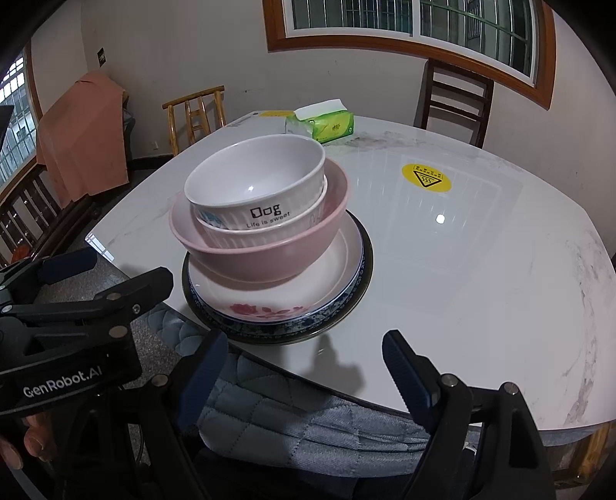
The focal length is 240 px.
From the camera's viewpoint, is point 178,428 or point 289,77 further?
point 289,77

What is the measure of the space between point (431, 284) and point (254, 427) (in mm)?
232

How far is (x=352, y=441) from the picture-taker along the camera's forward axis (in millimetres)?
169

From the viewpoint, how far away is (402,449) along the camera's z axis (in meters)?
0.159

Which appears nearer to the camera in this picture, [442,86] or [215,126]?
[442,86]

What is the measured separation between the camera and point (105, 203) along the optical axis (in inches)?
63.92

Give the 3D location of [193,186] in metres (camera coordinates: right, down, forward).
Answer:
(-0.090, -0.065, 0.172)

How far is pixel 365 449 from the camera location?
162 millimetres

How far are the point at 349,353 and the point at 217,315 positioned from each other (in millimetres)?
116

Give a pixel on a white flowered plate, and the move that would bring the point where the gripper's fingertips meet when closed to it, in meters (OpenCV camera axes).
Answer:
(292, 303), offset (-0.011, -0.003, 0.078)

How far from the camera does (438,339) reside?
19.1 cm

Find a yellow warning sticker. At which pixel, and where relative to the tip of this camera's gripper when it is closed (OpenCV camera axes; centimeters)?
[425,177], offset (22.0, -19.7, 23.7)

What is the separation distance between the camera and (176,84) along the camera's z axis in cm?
114.7

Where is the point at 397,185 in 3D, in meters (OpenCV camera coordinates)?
(0.154, -0.132, 0.349)

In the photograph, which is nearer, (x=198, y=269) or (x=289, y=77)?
(x=198, y=269)

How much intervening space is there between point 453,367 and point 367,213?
21.9cm

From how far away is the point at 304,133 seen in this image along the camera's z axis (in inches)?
17.50

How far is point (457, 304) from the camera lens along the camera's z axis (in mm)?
211

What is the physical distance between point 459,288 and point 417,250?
0.068 meters

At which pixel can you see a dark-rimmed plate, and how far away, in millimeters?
[357, 284], 196 millimeters

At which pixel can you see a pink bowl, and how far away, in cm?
(269, 262), 14.8 cm
